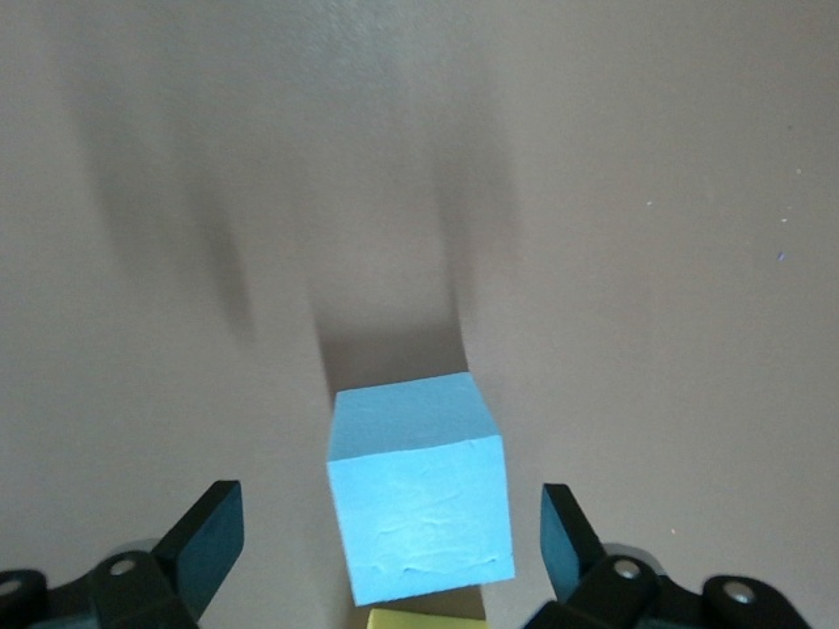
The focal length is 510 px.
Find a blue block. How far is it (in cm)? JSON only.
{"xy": [417, 477], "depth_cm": 17.3}
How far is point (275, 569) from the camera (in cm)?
24.5
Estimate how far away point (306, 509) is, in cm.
23.8
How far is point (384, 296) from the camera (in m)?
0.215
